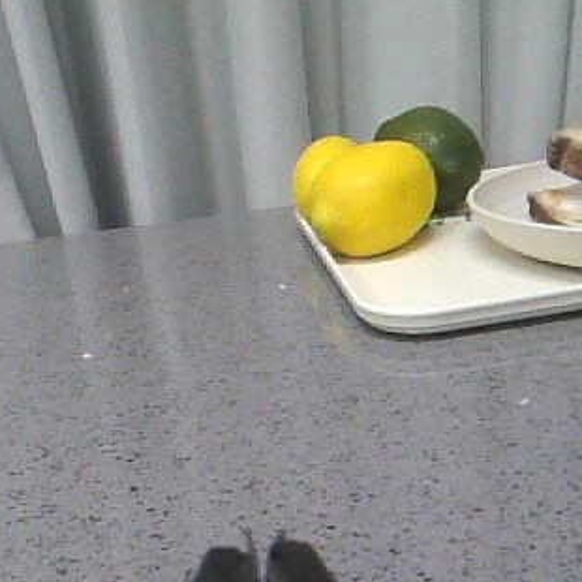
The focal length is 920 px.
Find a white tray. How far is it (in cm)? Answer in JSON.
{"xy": [453, 280], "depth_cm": 48.4}
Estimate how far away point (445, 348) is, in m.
0.403
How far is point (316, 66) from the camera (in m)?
0.698
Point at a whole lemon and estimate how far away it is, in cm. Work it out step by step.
Pixel: (374, 188)
Opposite edges: (308, 199), (434, 199)
Span in the image = 434 - 308 = 126 px
Actual span ≈ 7.3 cm
Depth = focal length · actual span / span in the image = 920 · 7.3 / 126 = 53.3 cm
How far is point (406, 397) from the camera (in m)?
0.360
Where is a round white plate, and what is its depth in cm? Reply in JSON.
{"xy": [500, 196], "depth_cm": 55.6}
